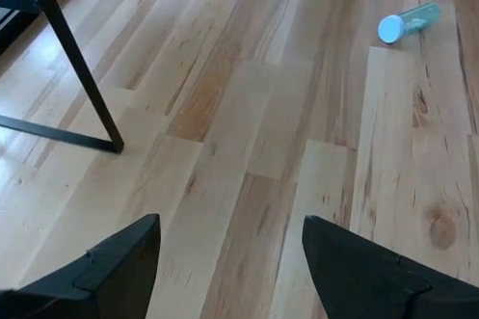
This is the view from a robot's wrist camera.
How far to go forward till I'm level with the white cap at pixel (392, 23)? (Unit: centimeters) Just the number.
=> 26.1
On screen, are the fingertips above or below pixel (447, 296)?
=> above
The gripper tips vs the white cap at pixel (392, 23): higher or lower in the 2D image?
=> lower
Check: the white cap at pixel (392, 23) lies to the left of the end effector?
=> no
